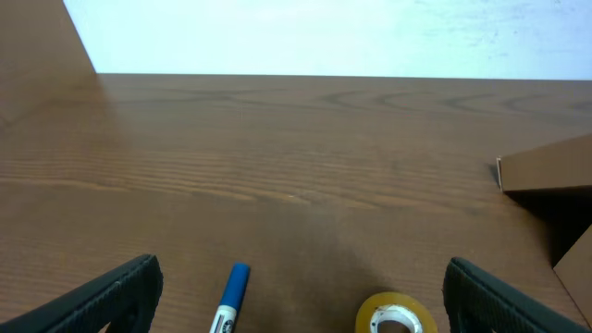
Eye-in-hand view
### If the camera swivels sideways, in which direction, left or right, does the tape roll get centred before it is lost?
Right.

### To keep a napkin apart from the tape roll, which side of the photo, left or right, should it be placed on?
Left.

